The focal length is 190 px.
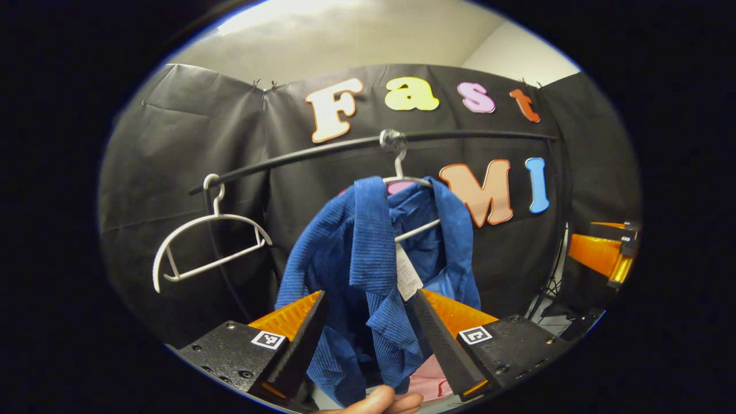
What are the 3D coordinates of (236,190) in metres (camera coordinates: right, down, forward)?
(-0.471, -0.081, 0.532)

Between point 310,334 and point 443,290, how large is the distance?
11.96 inches

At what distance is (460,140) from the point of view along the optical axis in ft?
1.948

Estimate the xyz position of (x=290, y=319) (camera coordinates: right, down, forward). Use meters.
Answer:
(-0.048, 0.077, 0.088)

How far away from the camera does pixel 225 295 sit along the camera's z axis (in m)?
0.368

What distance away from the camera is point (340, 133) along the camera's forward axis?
25.62 inches

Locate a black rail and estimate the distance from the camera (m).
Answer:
(471, 134), 0.265 m

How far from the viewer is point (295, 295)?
14.6cm

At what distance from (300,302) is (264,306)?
25.85 inches

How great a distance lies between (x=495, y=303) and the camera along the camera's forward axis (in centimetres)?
58.2

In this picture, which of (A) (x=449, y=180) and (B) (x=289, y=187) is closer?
(A) (x=449, y=180)

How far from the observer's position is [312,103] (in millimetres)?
659

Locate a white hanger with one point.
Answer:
(399, 167)

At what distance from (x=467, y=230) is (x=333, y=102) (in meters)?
0.739

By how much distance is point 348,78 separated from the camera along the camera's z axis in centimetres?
64.0

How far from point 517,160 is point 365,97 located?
0.712 meters

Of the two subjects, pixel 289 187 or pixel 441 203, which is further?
pixel 289 187

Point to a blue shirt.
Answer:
[368, 271]

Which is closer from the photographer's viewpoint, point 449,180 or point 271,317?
point 271,317

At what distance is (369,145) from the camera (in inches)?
10.41
